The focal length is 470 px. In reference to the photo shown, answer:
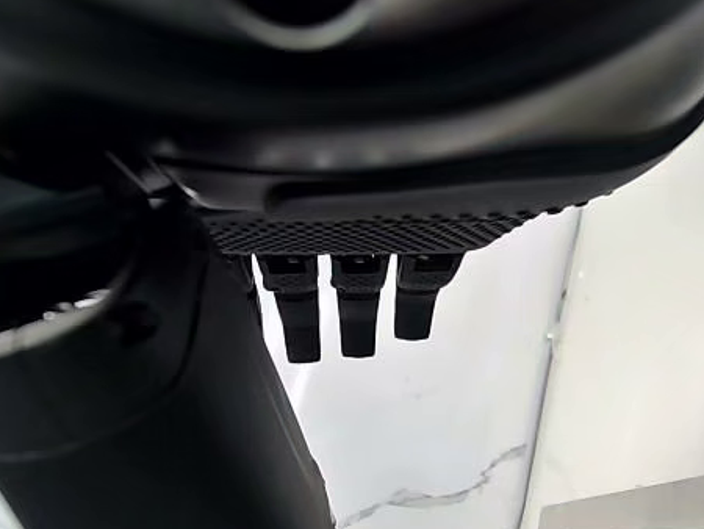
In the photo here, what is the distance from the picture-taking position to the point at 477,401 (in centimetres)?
45.8

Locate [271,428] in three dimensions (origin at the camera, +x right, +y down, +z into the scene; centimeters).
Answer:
(-1.3, 2.6, 7.2)

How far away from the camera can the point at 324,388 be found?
47.8cm

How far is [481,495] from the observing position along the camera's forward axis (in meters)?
0.42

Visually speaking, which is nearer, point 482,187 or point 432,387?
point 482,187

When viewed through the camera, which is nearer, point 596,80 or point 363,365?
point 596,80

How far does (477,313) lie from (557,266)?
10.1cm

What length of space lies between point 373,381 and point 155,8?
1.504 ft

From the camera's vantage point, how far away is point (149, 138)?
0.181 feet

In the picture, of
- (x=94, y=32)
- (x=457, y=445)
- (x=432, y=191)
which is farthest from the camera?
(x=457, y=445)

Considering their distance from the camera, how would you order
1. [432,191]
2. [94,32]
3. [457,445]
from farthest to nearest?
[457,445]
[432,191]
[94,32]

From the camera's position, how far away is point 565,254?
20.51 inches

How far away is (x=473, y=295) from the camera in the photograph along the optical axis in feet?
1.69

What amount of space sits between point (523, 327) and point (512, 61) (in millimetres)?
472

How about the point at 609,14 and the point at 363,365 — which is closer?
the point at 609,14

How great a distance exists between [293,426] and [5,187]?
5.8 cm

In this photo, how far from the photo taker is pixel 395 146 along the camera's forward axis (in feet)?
0.20

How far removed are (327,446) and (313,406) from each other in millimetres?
44

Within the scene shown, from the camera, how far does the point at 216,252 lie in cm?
6.6

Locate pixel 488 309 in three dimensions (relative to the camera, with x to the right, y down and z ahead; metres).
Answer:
(0.146, 0.049, 0.504)

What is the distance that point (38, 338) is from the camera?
0.05 meters

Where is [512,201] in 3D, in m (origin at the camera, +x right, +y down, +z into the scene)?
(0.024, -0.009, 0.072)

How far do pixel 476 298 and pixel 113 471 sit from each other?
48.6 cm
